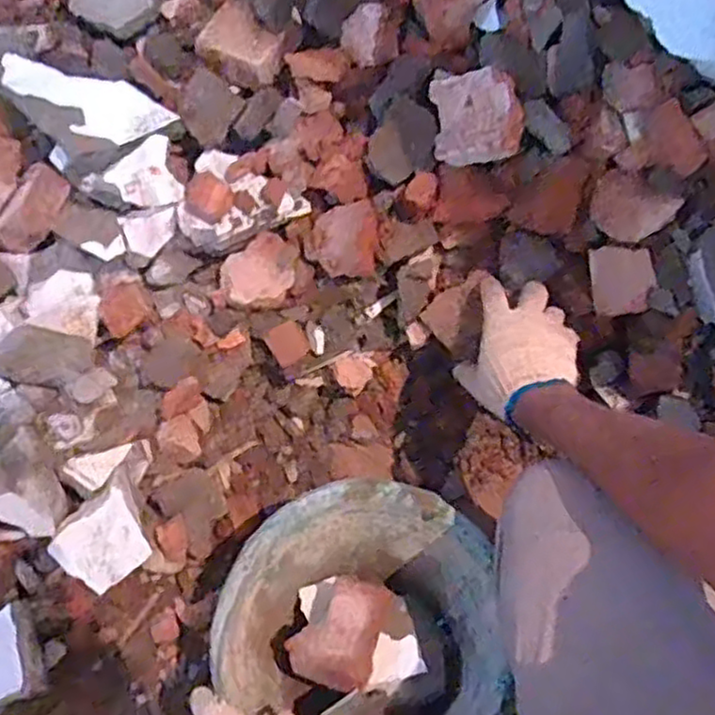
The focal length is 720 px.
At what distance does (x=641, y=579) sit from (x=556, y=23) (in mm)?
571

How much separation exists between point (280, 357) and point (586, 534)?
1.275 feet

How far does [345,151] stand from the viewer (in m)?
0.762

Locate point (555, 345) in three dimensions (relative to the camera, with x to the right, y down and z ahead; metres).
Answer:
(0.190, -0.011, 0.689)

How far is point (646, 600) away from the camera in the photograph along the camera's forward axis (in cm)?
48.4

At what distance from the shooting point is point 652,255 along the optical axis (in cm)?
75.3

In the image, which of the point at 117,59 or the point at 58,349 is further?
the point at 117,59

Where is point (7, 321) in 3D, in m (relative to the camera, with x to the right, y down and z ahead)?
(-0.384, -0.040, 0.781)

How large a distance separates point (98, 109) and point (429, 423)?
1.703 feet

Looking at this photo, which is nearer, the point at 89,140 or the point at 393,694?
the point at 393,694

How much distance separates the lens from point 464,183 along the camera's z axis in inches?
30.57

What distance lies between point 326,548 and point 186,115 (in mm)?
493

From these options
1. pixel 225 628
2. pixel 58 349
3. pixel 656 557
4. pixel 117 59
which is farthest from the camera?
pixel 117 59

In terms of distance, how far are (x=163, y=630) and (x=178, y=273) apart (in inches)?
15.40

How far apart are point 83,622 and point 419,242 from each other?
0.540 m

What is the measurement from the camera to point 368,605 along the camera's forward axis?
68.3 centimetres

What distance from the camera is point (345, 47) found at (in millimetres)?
793

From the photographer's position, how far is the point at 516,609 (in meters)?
0.551

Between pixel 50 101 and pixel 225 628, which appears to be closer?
pixel 225 628

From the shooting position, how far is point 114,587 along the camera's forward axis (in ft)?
2.521

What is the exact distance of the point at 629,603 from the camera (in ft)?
1.612

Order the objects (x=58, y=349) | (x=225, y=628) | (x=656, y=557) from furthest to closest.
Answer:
(x=58, y=349) > (x=225, y=628) > (x=656, y=557)

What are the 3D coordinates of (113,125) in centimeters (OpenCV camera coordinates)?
(-26.2, -24.9, 76.6)
